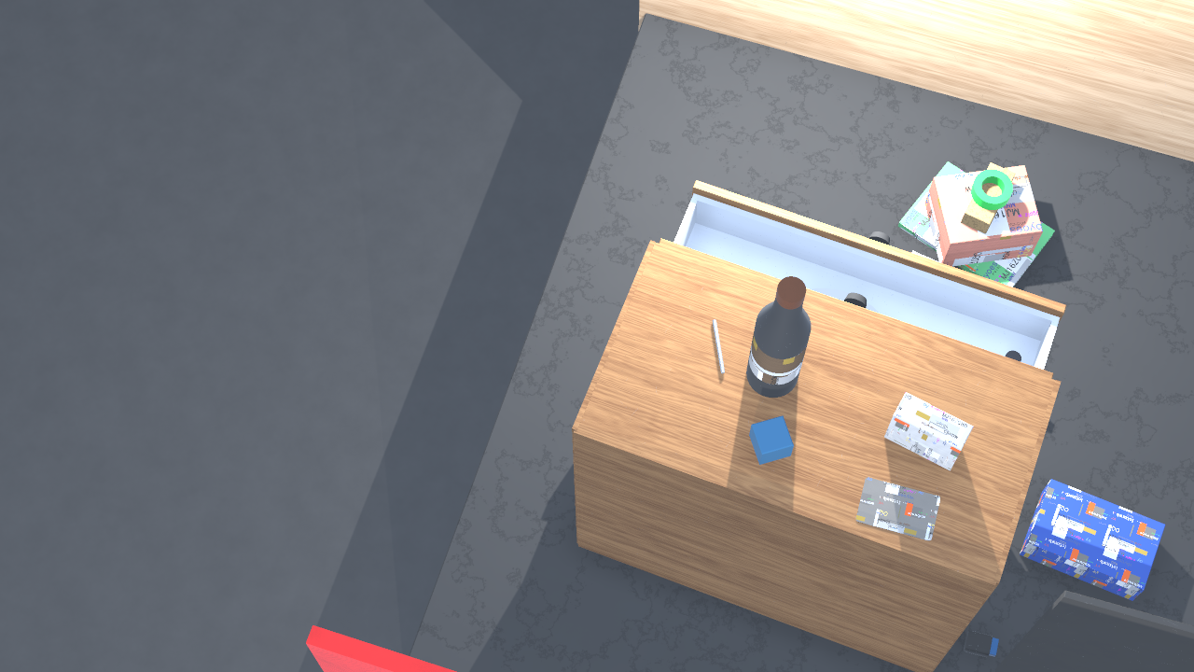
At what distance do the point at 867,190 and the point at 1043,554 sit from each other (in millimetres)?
604

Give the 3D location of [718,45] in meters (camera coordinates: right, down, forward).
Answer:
(0.188, -0.448, 2.776)

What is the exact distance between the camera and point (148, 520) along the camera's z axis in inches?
125.38

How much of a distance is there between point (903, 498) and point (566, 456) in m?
0.629

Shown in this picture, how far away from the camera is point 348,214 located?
3.424 m

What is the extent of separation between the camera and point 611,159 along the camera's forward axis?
8.851 feet

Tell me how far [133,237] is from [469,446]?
772 millimetres

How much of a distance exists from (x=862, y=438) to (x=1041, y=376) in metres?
0.224

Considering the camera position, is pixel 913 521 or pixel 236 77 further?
pixel 236 77

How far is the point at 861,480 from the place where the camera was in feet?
6.641

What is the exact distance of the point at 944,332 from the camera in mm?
2285

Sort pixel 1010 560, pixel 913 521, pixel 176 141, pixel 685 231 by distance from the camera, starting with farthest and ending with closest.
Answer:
pixel 176 141 > pixel 1010 560 > pixel 685 231 > pixel 913 521

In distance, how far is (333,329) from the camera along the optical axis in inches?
131.10

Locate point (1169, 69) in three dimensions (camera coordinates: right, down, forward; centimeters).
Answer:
(79.9, -37.2, 251.2)

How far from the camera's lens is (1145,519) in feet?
7.917

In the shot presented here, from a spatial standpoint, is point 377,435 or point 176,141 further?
point 176,141

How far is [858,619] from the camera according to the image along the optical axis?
2276 millimetres
